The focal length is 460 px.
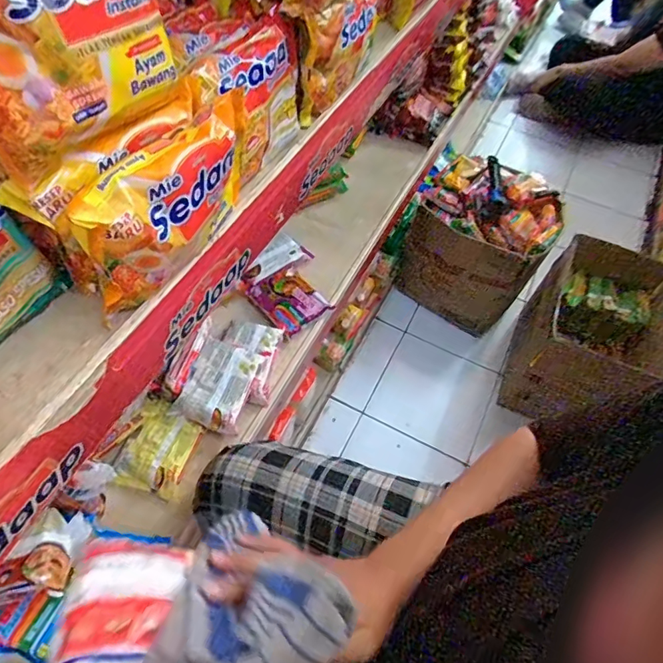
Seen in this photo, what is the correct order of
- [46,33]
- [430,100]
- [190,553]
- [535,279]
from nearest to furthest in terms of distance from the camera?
[46,33] < [190,553] < [430,100] < [535,279]

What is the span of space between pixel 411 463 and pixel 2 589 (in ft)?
3.029

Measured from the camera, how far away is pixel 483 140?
2.038m

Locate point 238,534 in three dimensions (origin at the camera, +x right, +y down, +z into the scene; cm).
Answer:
(-8.1, 17.7, 40.3)

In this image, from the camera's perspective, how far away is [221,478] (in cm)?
56.9

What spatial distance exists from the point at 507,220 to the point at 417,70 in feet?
1.380

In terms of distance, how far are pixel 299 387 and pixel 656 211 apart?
1.705 metres

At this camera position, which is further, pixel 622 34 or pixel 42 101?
pixel 622 34

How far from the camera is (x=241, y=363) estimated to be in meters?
0.704

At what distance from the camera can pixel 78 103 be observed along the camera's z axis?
25.5 centimetres

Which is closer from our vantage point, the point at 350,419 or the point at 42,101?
the point at 42,101

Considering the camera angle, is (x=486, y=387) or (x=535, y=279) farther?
(x=535, y=279)

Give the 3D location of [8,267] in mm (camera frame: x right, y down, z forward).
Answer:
(-208, -41, 297)

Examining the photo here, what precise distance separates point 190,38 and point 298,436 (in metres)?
0.916

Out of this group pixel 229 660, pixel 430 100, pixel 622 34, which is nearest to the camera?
pixel 229 660

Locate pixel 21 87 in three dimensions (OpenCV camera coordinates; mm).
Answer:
(-157, -123, 234)

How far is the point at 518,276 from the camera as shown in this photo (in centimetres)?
125.9

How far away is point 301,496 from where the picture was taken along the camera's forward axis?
0.548 meters

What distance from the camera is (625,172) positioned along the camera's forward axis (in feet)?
6.343

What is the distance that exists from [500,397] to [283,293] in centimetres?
82.5

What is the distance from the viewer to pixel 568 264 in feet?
4.059

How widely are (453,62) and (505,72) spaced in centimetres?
114.9

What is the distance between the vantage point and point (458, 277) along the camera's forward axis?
1.309 metres
